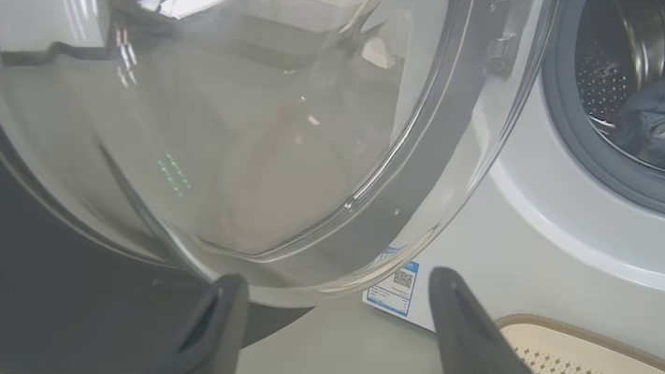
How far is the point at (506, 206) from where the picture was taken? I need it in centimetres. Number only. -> 46.4
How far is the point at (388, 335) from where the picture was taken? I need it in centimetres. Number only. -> 61.6
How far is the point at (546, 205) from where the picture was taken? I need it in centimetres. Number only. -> 45.9
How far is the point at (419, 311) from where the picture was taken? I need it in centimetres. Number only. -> 60.0
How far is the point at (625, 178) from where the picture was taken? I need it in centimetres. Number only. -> 41.3
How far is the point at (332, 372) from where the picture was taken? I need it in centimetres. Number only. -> 56.0
